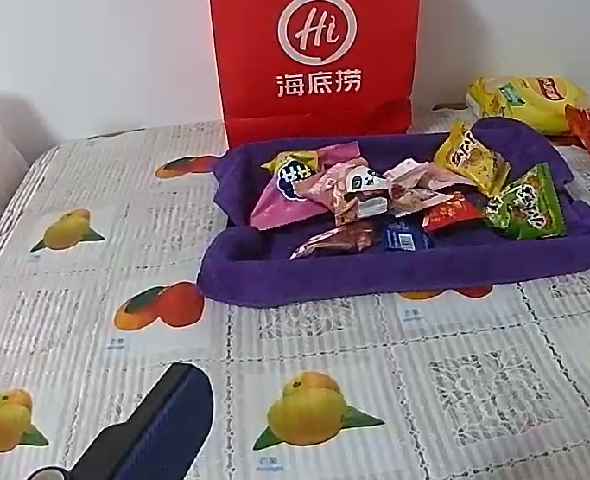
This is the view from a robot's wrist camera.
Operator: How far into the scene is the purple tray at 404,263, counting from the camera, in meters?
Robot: 0.42
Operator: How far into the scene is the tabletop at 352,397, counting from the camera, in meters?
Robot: 0.36
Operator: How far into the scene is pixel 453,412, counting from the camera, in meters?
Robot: 0.33
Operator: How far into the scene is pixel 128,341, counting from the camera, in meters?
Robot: 0.42
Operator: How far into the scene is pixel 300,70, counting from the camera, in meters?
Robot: 0.57
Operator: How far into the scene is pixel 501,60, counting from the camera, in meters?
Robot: 0.69
